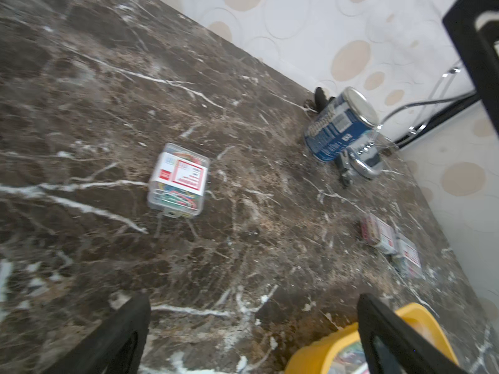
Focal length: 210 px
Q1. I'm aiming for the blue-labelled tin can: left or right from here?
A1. Right

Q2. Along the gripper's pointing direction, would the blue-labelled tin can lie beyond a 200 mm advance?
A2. Yep

